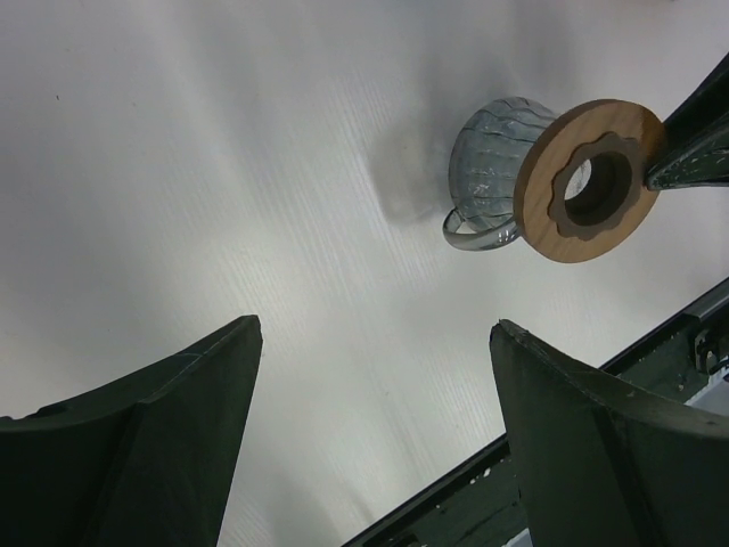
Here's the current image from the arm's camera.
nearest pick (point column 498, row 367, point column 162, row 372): point column 162, row 372
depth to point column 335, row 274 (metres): 0.335
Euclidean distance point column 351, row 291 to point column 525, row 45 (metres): 0.236
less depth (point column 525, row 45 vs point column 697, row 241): point column 525, row 45
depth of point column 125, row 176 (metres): 0.262
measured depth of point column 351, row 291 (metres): 0.345
